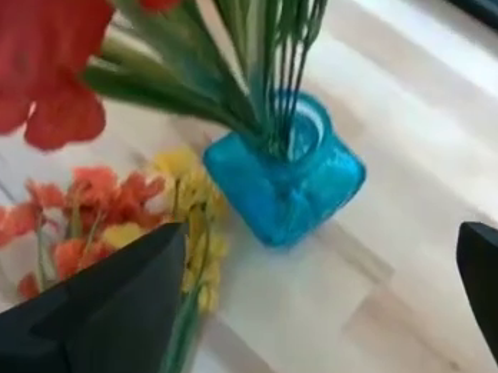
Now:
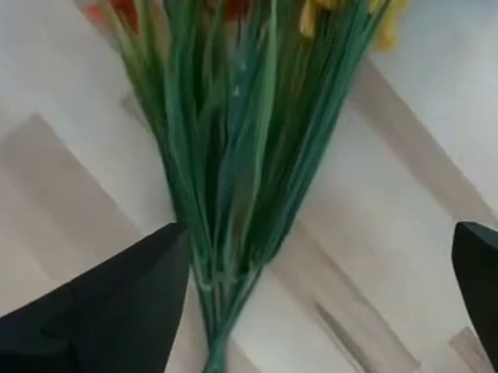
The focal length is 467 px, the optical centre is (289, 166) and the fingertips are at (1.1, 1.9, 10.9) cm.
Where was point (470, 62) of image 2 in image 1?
[284, 299]
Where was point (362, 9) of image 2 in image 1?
[179, 289]
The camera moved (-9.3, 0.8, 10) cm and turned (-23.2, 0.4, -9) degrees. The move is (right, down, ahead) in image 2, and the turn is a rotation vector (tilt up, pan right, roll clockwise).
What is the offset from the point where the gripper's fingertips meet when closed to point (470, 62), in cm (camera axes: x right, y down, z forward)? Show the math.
Same point in image 1: (284, 299)
Lens distortion: small
Without the rotation = (284, 299) rotated by (23.2, -0.4, 9) degrees = (276, 104)
Parallax in x = 276 - 470 = -194 px
Pixels from centre = 276 - 289 = -13 px
Depth = (focal length * move right - pixels from centre * move ahead) / parallax = (467 * (-9.3) - (-13) * 10) / (-194) = (-4343.1 - (-130)) / (-194) = -4213.1 / (-194) = 21.7 cm
Right of the camera = (x - centre x) * depth / focal length = (470 - 289) * 21.7 / 467 = 8.4 cm
Down from the camera = (y - centre y) * depth / focal length = (62 - 166) * 21.7 / 467 = -4.8 cm
From the fingertips = (right, down, depth) - fingertips = (8.4, -4.8, 21.7) - (1.1, 1.9, 10.9) = (7.3, -6.7, 10.8) cm
Would the fingertips close on that exact spot? no
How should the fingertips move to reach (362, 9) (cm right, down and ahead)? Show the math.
Same point in image 1: (179, 289)
Lens distortion: small
Without the rotation = (179, 289) rotated by (23.2, -0.4, 9) degrees = (174, 79)
Parallax in x = 174 - 362 = -188 px
Pixels from centre = 174 - 289 = -115 px
Depth = (focal length * move right - pixels from centre * move ahead) / parallax = (467 * (-9.3) - (-115) * 10) / (-188) = (-4343.1 - (-1150)) / (-188) = -3193.1 / (-188) = 17.0 cm
Right of the camera = (x - centre x) * depth / focal length = (362 - 289) * 17.0 / 467 = 2.7 cm
Down from the camera = (y - centre y) * depth / focal length = (9 - 166) * 17.0 / 467 = -5.7 cm
From the fingertips = (right, down, depth) - fingertips = (2.7, -5.7, 17.0) - (1.1, 1.9, 10.9) = (1.6, -7.6, 6.1) cm
Would the fingertips close on that exact spot? no
